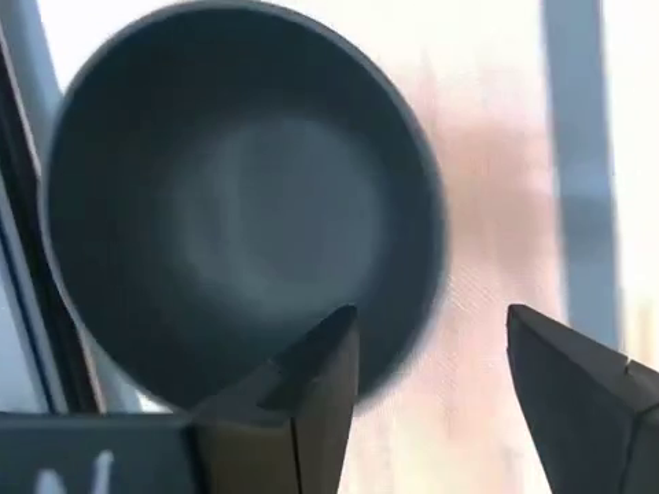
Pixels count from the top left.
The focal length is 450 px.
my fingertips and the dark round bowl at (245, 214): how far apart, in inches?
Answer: 5.2 in, roughly.
